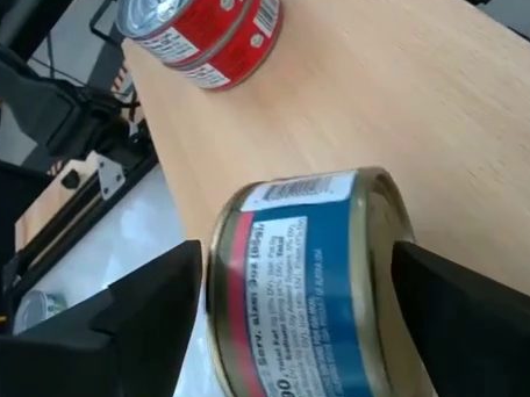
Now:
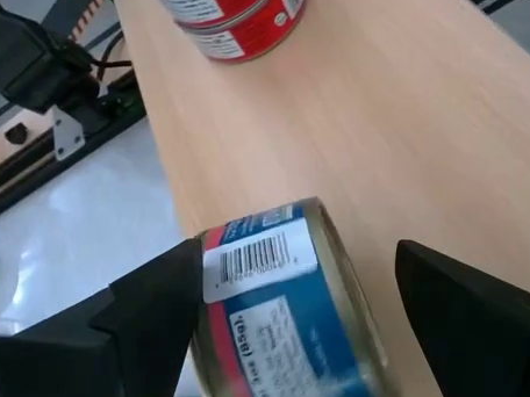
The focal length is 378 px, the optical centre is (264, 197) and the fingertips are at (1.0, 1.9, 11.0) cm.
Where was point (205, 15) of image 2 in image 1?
[182, 53]
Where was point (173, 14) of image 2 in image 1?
[158, 57]
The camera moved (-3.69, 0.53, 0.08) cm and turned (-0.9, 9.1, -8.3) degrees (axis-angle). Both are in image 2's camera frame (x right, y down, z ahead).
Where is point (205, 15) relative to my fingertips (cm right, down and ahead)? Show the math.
Match in image 1: (182, 53)
Lens distortion: small
Corrected for the turn = (182, 53) rotated by (0.9, -9.1, 8.3) degrees = (140, 24)
Shift in x = 140 - 205 = -65 px
Pixels from centre = 140 - 264 = -124 px
Depth = (focal length * move right - pixels from centre * move ahead) / shift = (378 * (-3.69) - (-124) * 0.08) / (-65) = (-1394.82 - (-9.92)) / (-65) = -1384.9 / (-65) = 21.3 cm
Right of the camera = (x - centre x) * depth / focal length = (205 - 264) * 21.3 / 378 = -3.3 cm
Down from the camera = (y - centre y) * depth / focal length = (15 - 197) * 21.3 / 378 = -10.3 cm
From the fingertips = (right, down, depth) - fingertips = (-3.3, -10.3, 21.3) - (1.0, 1.9, 11.0) = (-4.3, -12.2, 10.3) cm
Between the fingers? no
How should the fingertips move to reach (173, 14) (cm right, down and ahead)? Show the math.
Match in image 1: (158, 57)
Lens distortion: small
Corrected for the turn = (158, 57) rotated by (0.9, -9.1, 8.3) degrees = (113, 23)
Shift in x = 113 - 173 = -60 px
Pixels from centre = 113 - 264 = -151 px
Depth = (focal length * move right - pixels from centre * move ahead) / shift = (378 * (-3.69) - (-151) * 0.08) / (-60) = (-1394.82 - (-12.08)) / (-60) = -1382.74 / (-60) = 23.0 cm
Right of the camera: about -5.6 cm
Down from the camera: about -11.3 cm
From the fingertips = (right, down, depth) - fingertips = (-5.6, -11.3, 23.0) - (1.0, 1.9, 11.0) = (-6.6, -13.2, 12.0) cm
Between the fingers? no
